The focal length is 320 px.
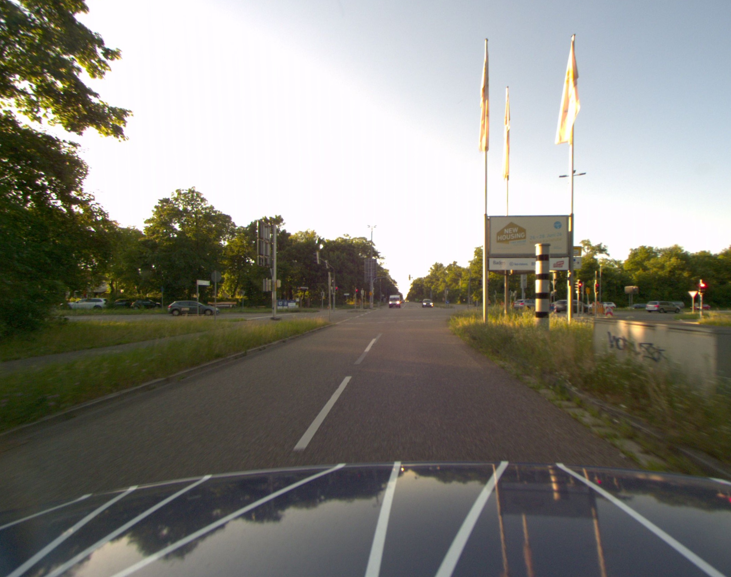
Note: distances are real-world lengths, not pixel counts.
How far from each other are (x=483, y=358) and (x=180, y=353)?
7161mm

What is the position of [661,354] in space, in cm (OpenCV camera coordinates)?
(391, 86, 372)

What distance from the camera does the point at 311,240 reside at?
66599 millimetres

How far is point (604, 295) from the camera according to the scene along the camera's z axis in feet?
225

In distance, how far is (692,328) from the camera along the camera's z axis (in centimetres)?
1773

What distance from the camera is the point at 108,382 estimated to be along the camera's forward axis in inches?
226

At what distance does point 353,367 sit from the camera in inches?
307

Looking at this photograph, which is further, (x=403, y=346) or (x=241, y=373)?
(x=403, y=346)

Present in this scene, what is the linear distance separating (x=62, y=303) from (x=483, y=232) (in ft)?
53.1

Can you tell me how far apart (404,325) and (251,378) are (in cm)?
1289

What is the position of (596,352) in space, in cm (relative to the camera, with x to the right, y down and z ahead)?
(398, 109, 497)

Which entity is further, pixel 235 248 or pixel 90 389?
pixel 235 248

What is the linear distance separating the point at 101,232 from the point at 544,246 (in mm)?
19166

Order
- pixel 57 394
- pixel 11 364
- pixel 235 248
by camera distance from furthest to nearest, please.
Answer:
pixel 235 248 > pixel 11 364 > pixel 57 394

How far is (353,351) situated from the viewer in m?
10.2

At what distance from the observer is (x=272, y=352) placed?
10750mm

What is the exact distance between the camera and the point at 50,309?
13278 mm

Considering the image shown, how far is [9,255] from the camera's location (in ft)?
35.7

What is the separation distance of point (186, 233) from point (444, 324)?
43.9 meters

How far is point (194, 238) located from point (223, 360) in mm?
47898

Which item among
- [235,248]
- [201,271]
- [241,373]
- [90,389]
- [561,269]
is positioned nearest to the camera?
[90,389]

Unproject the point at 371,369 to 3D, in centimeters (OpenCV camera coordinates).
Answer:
(21, 192, 742)
